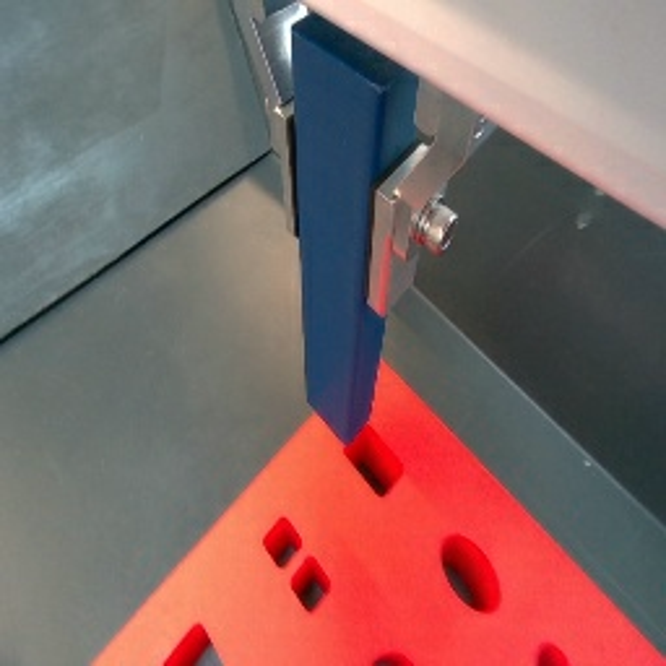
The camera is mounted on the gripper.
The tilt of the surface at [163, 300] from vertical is 90 deg.
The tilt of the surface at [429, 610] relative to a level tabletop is 1 deg.
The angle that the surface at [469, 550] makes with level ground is 83 deg.
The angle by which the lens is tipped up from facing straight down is 36 deg.
